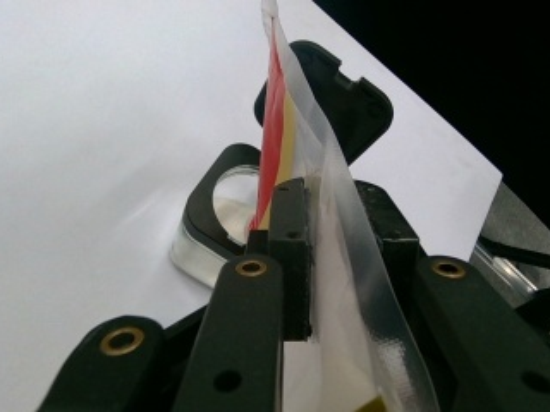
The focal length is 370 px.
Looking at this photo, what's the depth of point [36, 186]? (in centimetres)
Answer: 27.0 centimetres
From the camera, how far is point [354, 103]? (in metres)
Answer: 0.202 metres
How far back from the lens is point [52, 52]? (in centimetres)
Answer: 31.8 centimetres
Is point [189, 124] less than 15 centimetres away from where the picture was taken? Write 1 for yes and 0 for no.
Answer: 0
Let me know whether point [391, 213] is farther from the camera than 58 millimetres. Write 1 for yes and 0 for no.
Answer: 1
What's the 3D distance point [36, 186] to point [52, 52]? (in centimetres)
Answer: 12.6 centimetres
